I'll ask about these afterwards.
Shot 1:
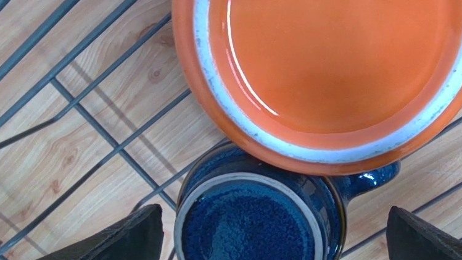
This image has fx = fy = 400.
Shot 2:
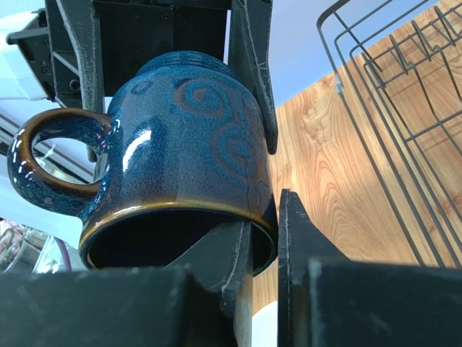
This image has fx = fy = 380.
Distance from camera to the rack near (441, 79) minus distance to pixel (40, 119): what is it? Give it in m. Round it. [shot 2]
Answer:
Roughly 0.32 m farther from the camera.
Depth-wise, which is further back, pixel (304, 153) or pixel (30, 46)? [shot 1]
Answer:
Pixel (30, 46) is further away.
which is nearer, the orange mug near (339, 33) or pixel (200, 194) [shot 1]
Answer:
The orange mug near (339, 33).
